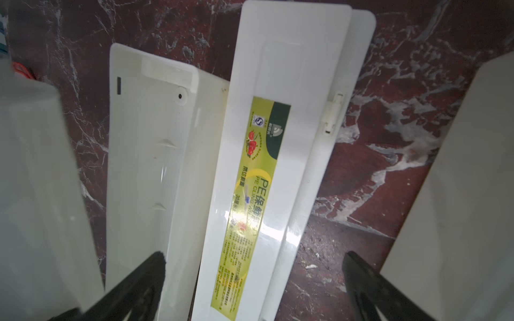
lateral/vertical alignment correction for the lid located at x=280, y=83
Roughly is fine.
Before approaching the lid located at x=280, y=83, the arm must first move 1 inch to the right and 3 inches up.
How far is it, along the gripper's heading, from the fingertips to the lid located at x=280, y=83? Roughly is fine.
Along the gripper's pointing direction, the lid located at x=280, y=83 lies ahead of the fingertips by 3 inches.
